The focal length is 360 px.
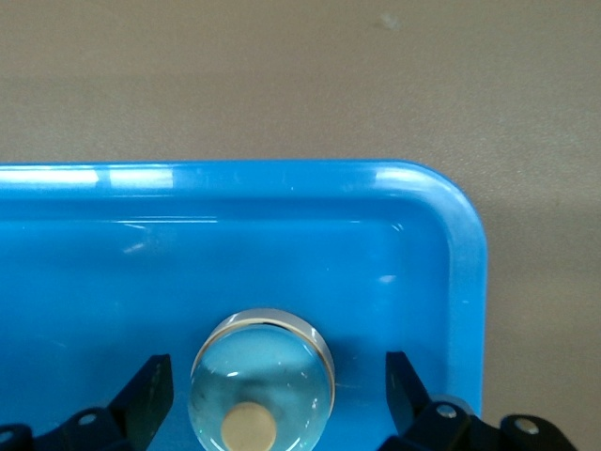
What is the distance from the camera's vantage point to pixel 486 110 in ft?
0.517

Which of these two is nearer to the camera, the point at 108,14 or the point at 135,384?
the point at 135,384

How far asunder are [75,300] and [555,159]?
0.751 ft

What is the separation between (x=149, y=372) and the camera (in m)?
0.132

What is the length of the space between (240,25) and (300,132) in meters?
0.054

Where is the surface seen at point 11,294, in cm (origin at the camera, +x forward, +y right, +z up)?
(17.3, -14.0, -3.3)

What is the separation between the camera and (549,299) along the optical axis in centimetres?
16.3

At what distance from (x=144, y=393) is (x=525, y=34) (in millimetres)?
207

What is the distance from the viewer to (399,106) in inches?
6.27

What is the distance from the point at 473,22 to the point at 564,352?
15.4cm

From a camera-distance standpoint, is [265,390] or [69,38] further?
[69,38]

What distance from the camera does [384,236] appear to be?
16.1 cm

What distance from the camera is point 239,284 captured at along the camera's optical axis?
167mm

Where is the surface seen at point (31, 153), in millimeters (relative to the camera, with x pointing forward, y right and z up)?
(170, -128, 35)

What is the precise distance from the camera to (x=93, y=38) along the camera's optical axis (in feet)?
0.537

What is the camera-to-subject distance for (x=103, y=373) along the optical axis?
17.4cm

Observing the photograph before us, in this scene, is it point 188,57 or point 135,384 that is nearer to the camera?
point 135,384
